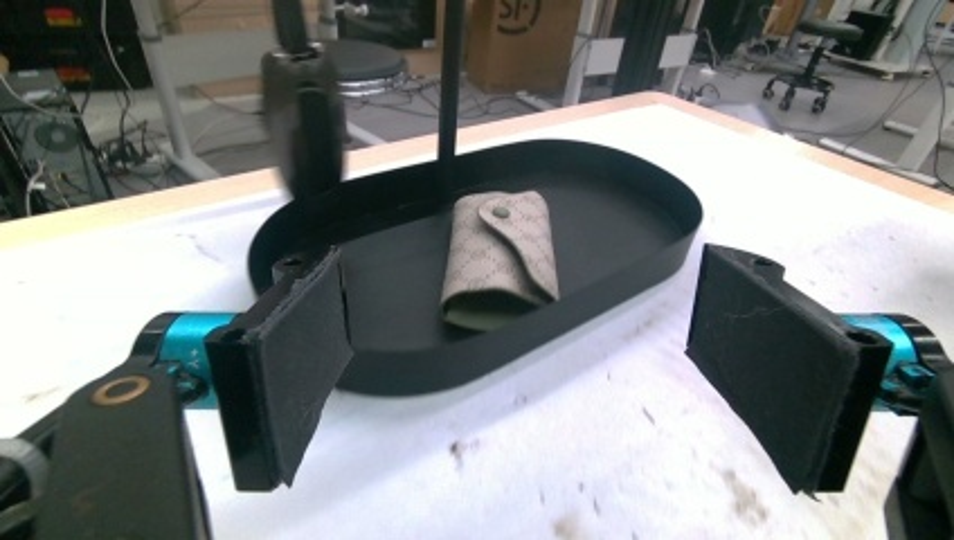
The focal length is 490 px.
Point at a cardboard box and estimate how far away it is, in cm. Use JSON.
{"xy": [520, 28], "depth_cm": 245.3}
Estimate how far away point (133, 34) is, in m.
2.034
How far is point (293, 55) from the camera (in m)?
0.228
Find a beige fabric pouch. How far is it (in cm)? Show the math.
Location: (502, 264)
Edges: (448, 261), (554, 261)
Span in the image = 554 − 448 = 106 px
Real span ≈ 5.7 cm
Distance from the camera = focal length × real span / span in the image = 490 × 5.7 / 106 = 26.3 cm
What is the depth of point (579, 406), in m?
0.223
